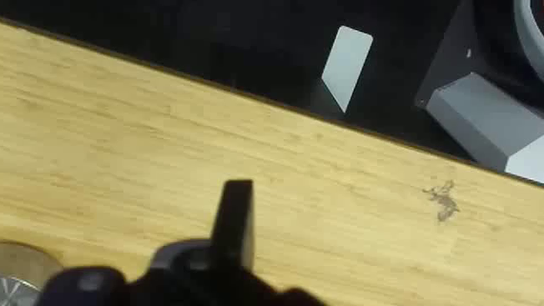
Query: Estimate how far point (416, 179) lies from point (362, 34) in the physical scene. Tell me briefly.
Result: 0.887 m
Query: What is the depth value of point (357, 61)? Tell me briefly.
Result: It's 1.370 m away.
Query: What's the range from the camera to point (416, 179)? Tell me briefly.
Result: Depth: 0.511 m.
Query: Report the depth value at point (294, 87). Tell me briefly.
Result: Roughly 1.378 m.
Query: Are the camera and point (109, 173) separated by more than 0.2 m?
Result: yes
